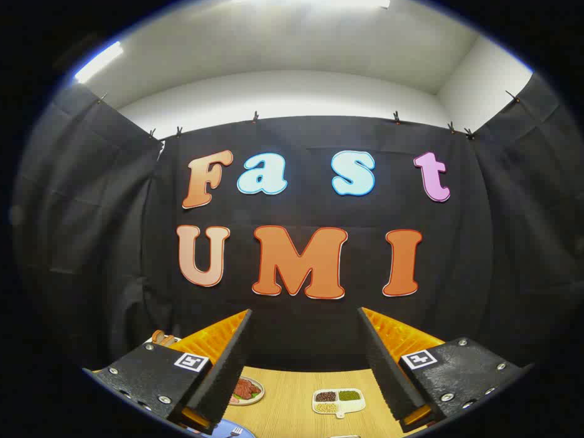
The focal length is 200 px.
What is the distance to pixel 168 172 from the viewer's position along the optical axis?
907mm

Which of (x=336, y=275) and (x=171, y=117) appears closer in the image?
(x=336, y=275)

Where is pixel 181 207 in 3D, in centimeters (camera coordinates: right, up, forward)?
(-53.3, 6.8, 87.9)

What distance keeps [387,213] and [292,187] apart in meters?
0.389

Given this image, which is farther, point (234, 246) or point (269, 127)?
point (269, 127)

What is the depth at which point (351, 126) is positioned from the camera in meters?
0.817

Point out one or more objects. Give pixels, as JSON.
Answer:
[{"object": "blue plate", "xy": [226, 431]}, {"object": "wooden counter", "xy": [294, 399]}]

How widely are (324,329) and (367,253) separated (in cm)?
38.0

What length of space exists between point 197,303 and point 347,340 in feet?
2.236

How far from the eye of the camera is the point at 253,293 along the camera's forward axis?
0.744 m

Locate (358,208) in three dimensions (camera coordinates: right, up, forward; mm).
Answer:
(248, 46, 735)

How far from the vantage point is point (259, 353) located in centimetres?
69.0

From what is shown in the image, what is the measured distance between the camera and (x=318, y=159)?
31.44 inches

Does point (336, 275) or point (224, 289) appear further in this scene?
point (224, 289)

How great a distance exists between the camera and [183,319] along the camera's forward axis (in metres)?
0.792

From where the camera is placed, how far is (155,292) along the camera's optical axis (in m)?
0.804

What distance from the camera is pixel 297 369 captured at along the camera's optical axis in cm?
64.9

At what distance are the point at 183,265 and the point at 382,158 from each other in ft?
3.373
